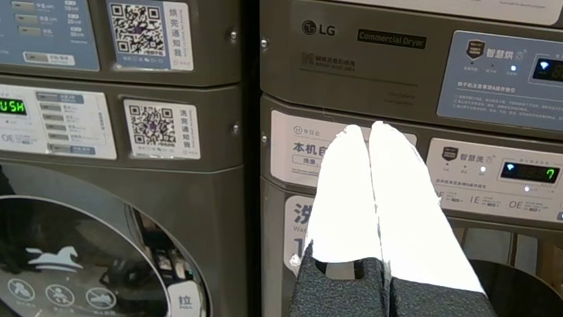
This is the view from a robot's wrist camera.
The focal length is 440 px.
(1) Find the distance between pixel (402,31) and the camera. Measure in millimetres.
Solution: Approx. 488 millimetres.
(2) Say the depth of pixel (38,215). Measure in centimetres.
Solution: Approx. 78.4 centimetres.
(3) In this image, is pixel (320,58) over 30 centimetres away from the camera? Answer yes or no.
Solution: Yes.
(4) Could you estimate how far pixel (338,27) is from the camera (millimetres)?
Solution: Approx. 507 millimetres.
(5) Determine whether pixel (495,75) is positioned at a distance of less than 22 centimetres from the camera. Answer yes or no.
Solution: No.
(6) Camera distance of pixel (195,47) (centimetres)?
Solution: Approx. 58.2 centimetres.
